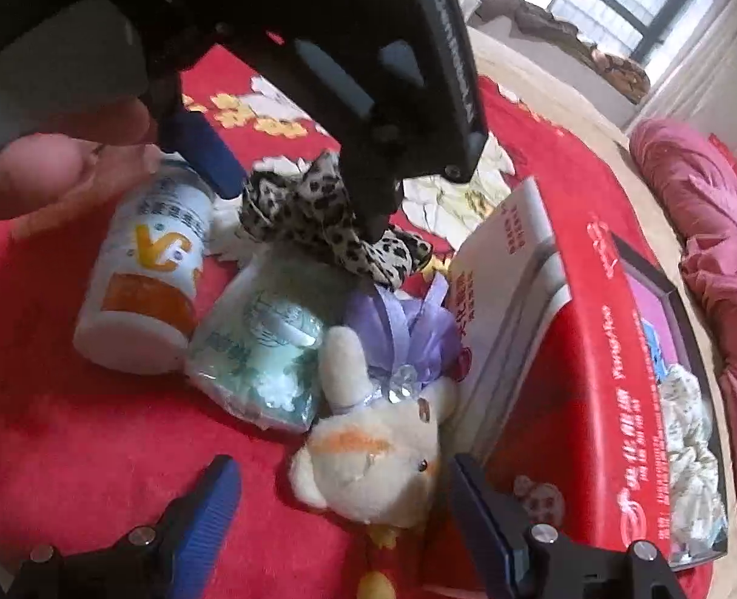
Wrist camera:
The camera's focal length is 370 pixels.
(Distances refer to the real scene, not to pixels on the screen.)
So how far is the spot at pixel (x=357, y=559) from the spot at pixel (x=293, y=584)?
0.026 m
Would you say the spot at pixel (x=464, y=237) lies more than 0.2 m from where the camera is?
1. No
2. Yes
2. Yes
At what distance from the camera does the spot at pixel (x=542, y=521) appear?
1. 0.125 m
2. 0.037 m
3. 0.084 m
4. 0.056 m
3. 0.084 m
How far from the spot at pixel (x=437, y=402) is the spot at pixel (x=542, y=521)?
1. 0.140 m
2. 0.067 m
2. 0.067 m
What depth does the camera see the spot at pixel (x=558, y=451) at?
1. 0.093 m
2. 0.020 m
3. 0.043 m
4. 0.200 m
1. 0.093 m
